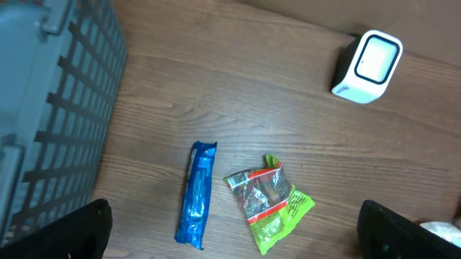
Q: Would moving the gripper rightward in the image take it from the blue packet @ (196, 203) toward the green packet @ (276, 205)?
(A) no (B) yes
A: B
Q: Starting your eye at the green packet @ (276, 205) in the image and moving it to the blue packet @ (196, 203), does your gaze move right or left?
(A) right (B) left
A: B
